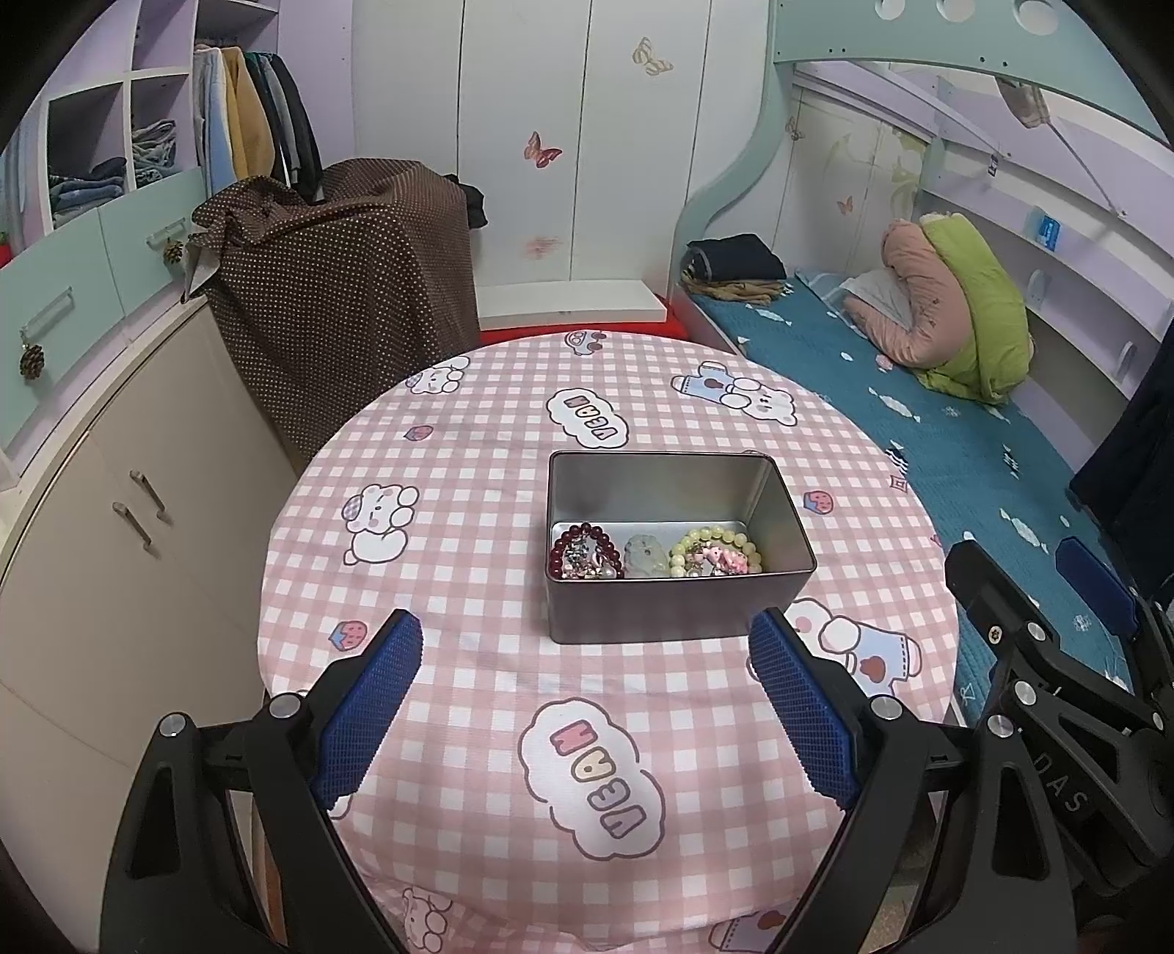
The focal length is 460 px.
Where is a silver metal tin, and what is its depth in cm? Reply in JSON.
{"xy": [662, 494], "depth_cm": 30.5}
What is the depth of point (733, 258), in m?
1.332
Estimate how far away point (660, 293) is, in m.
1.637
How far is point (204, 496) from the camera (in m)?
0.652
